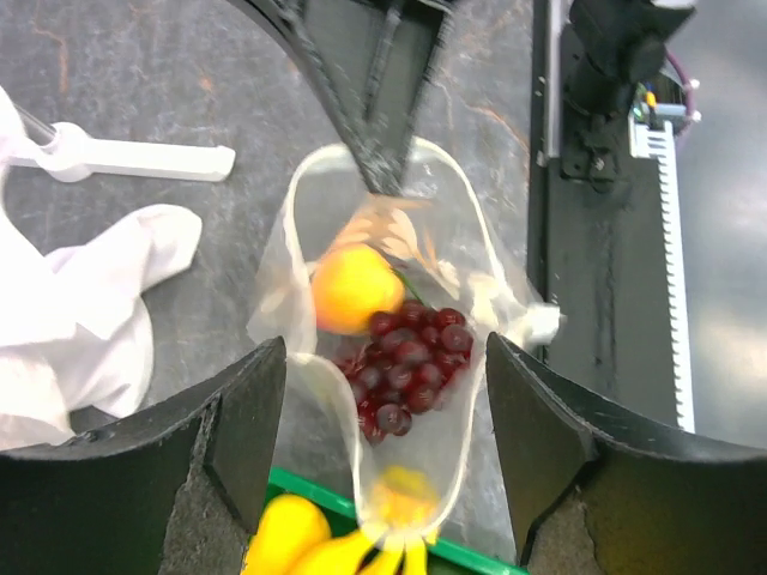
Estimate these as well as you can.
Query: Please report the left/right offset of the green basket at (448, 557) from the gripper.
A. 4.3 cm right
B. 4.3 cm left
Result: A.
